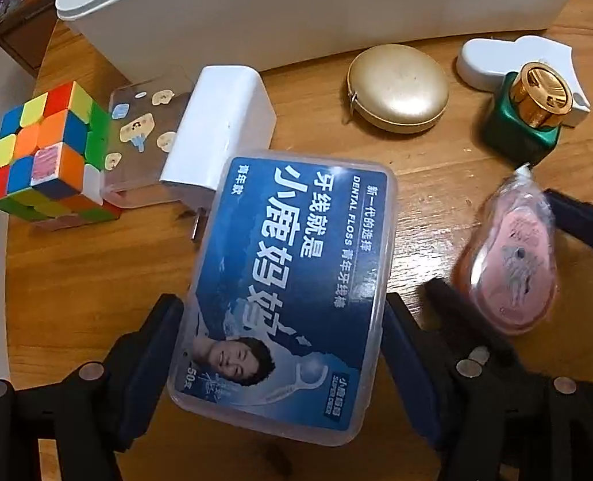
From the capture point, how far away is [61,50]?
21.4cm

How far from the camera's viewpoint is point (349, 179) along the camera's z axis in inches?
4.37

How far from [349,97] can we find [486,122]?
0.074 meters

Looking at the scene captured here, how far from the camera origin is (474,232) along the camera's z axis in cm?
15.2

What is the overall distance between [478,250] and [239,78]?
123 mm

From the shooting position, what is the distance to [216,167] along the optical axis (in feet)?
0.405

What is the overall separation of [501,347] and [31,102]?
0.229 m

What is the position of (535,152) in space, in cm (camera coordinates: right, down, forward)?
(11.8, -4.0, 14.1)

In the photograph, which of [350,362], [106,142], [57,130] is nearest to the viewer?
[350,362]

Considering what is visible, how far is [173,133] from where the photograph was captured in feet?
0.482

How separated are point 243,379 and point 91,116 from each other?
0.142m

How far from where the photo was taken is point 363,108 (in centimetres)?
15.8

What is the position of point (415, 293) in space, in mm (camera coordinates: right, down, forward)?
(52, 24, 149)

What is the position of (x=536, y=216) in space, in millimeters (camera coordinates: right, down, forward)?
(109, -8, 133)

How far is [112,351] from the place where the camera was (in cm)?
8.1

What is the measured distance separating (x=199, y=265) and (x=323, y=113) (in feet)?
0.351

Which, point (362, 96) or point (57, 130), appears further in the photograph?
point (362, 96)

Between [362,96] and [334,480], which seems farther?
[362,96]

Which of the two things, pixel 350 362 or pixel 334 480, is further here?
pixel 334 480

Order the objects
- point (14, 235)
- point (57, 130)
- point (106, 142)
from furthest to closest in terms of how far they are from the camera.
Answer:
point (14, 235)
point (106, 142)
point (57, 130)

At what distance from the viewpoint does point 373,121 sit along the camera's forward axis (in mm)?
160

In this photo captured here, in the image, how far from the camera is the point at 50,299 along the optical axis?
0.541 feet

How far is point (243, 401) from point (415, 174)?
0.125 m
